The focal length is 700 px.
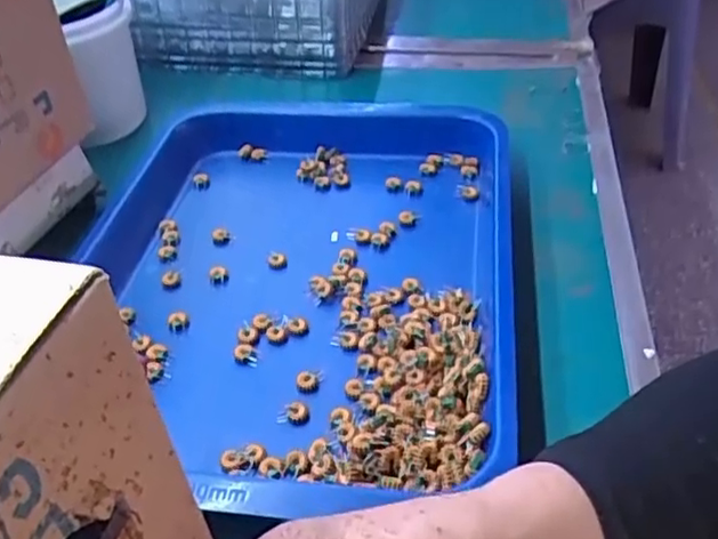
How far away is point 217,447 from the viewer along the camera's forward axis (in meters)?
0.430

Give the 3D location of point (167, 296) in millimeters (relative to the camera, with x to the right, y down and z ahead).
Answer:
(-135, 19, 494)

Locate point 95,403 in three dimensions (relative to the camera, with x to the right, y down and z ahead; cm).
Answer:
(-6.4, 3.3, 17.2)

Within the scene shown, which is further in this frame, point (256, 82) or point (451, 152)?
point (256, 82)

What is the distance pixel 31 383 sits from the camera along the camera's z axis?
15.1 centimetres

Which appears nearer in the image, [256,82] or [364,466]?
[364,466]

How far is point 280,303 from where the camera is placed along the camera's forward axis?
49.4cm

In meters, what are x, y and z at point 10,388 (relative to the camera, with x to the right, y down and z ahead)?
(-0.072, 0.025, 0.146)

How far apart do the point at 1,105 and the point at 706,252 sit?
147.6cm

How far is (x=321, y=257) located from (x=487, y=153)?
170mm

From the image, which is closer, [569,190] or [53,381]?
[53,381]

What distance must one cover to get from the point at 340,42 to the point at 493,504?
1.841ft

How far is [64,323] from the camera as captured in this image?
0.522 feet

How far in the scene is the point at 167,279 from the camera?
50.5cm

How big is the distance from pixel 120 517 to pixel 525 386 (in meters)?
0.529

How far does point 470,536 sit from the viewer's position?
227mm

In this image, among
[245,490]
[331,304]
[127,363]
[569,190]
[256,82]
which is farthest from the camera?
[256,82]

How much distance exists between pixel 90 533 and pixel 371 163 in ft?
1.552

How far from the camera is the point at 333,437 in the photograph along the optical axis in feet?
1.280

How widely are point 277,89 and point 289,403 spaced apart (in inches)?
17.06

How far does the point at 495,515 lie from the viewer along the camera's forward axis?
9.50 inches

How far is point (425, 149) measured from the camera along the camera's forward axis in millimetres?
601

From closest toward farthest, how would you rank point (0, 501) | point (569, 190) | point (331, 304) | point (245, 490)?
point (0, 501) < point (245, 490) < point (331, 304) < point (569, 190)
